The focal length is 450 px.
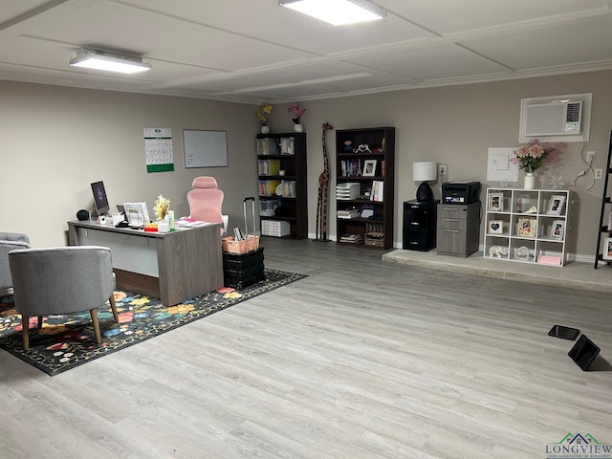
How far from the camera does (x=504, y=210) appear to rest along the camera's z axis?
19.1 feet

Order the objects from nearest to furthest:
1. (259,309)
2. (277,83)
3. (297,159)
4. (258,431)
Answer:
1. (258,431)
2. (259,309)
3. (277,83)
4. (297,159)

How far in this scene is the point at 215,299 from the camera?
182 inches

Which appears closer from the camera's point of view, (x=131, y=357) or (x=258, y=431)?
(x=258, y=431)

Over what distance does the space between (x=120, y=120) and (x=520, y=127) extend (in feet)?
17.2

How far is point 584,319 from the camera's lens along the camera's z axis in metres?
3.91

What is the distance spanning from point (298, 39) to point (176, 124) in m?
3.63

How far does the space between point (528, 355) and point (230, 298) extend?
2.78 meters

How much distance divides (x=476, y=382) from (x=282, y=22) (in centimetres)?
273

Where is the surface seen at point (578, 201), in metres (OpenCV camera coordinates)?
(3.31, -0.34, 5.44)

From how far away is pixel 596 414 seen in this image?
2.52 m

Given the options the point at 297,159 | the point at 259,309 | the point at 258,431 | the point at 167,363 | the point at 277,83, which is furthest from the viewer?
the point at 297,159

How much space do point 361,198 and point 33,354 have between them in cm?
493

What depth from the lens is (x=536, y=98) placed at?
5.53 m

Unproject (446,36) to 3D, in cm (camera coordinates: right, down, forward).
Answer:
(112, -154, 356)

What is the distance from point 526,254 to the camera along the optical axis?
5.63m

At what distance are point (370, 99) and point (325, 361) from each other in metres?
4.76

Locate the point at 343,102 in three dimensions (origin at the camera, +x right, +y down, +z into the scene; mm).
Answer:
(604, -2026, 7145)

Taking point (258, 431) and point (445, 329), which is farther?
point (445, 329)

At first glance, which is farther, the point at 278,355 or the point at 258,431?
the point at 278,355

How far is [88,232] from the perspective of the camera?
5.32 metres

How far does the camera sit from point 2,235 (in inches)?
186

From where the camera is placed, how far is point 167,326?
12.9 feet
